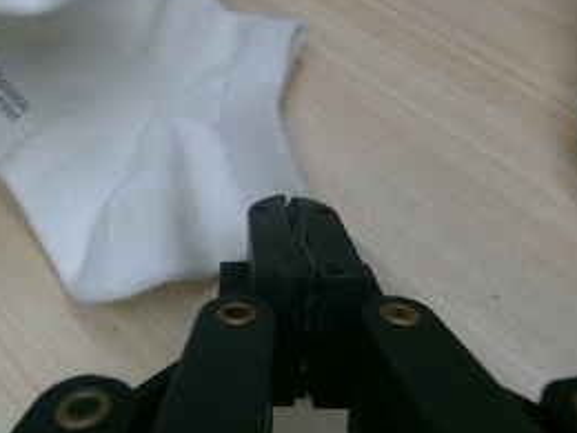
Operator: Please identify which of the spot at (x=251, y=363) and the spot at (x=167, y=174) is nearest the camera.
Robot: the spot at (x=251, y=363)
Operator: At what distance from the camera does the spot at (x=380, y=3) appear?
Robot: 153 millimeters
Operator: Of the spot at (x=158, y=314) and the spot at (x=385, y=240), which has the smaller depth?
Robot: the spot at (x=158, y=314)
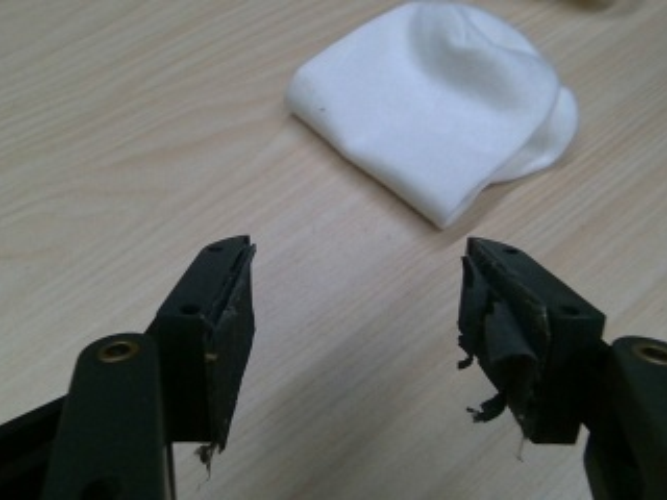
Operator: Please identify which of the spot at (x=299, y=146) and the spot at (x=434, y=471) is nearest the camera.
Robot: the spot at (x=434, y=471)
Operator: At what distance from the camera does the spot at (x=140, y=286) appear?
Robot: 141 millimeters
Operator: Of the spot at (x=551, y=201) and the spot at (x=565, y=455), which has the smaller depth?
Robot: the spot at (x=565, y=455)
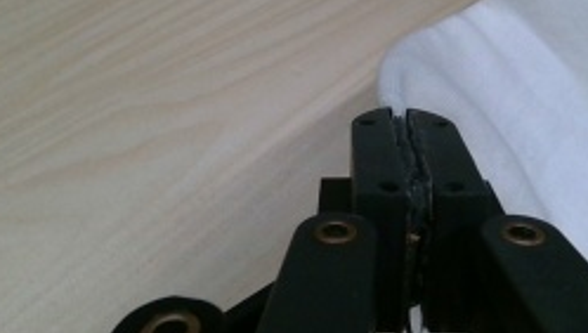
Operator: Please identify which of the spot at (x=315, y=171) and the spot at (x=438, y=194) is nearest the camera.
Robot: the spot at (x=438, y=194)
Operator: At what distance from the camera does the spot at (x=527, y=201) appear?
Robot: 126 millimeters
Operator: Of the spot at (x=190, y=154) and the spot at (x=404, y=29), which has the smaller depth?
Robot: the spot at (x=190, y=154)
